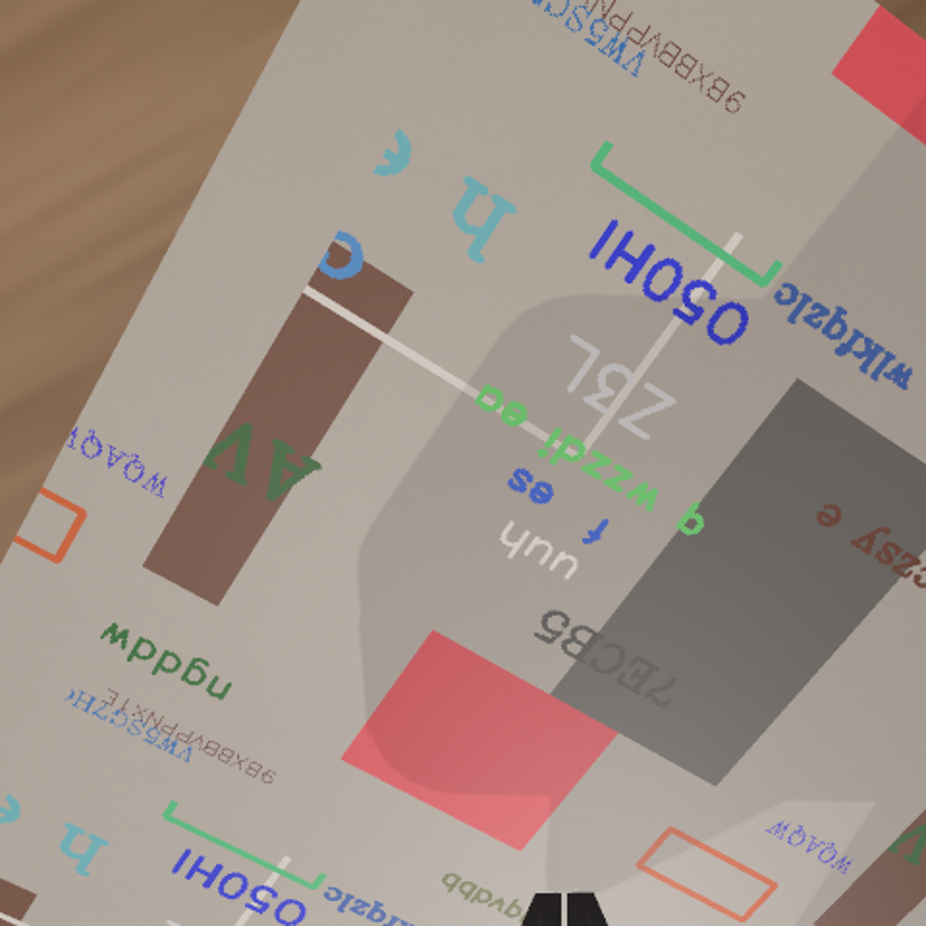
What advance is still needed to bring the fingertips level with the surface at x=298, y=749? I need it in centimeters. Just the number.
0.6

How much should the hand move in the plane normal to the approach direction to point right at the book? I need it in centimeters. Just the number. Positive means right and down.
[+0.9, -5.8]

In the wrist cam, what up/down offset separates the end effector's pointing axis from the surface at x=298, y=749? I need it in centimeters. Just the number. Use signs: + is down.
-2.3

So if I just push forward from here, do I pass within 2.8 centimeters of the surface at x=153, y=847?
nope

